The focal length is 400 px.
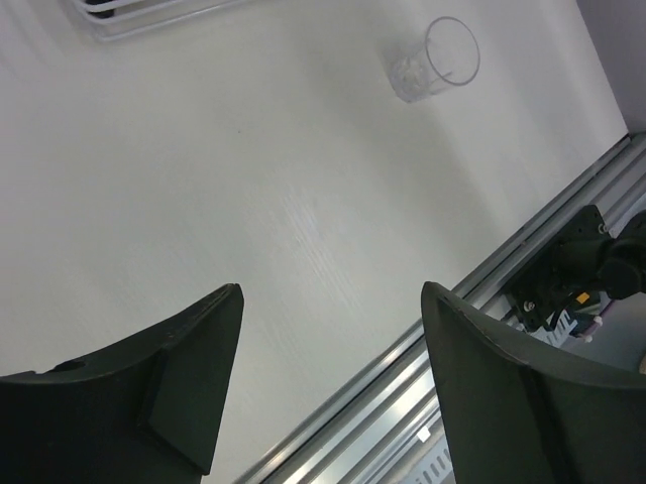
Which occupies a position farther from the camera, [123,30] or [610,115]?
[610,115]

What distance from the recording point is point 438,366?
12.5 centimetres

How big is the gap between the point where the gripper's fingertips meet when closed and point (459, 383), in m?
0.059

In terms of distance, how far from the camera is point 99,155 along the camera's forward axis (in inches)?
11.83

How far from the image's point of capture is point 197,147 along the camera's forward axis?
330 mm

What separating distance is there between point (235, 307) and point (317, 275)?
23.2 centimetres

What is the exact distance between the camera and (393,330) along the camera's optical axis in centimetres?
40.2

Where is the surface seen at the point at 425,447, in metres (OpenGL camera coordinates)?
(0.102, -0.215, -0.411)

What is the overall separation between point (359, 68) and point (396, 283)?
0.222 m

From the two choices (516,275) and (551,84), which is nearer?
(516,275)

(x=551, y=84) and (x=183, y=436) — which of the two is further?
(x=551, y=84)

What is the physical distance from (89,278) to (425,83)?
1.104 feet

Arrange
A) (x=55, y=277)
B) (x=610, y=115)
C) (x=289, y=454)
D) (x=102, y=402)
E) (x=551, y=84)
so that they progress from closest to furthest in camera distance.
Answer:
(x=102, y=402), (x=55, y=277), (x=289, y=454), (x=551, y=84), (x=610, y=115)

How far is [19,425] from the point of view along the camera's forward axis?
4.9cm

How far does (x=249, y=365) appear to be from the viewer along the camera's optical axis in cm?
34.2

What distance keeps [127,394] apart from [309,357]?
308 millimetres

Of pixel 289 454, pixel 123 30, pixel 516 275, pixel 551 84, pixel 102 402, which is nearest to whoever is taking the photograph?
pixel 102 402

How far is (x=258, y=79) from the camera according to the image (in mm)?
354

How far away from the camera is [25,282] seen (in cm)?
27.9

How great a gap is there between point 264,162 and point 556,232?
0.381m

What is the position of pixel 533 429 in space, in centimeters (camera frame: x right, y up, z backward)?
(3.4, -3.1, -6.6)

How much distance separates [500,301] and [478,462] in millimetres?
407

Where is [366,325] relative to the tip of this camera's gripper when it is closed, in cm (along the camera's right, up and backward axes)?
(3.7, -6.2, -24.1)

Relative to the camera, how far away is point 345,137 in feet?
1.271

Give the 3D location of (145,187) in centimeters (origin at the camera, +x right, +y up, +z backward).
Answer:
(-14.6, 4.5, -31.3)

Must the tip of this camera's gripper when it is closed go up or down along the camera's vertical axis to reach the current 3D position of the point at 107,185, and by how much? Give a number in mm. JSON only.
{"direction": "up", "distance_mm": 64}

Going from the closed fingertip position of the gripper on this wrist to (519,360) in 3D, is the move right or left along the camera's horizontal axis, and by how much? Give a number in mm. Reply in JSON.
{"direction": "right", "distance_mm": 36}
